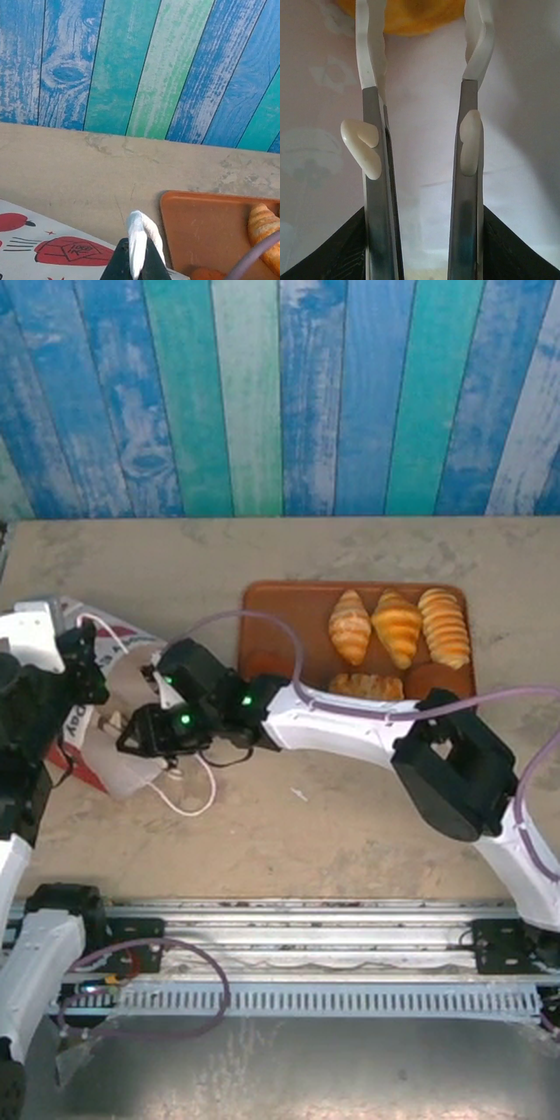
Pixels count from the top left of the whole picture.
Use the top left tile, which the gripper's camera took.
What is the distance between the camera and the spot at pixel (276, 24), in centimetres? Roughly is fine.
58 cm.

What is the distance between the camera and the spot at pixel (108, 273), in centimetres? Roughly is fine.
7 cm.

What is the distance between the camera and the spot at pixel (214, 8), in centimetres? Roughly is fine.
54 cm.

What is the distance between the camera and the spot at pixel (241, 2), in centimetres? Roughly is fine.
54 cm.

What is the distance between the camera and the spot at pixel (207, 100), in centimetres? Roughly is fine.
66 cm.

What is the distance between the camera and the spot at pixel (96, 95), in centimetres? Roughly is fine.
61 cm.

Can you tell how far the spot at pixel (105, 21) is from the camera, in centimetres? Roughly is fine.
53 cm.

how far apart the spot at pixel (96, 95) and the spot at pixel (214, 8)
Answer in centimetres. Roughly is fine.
27 cm.

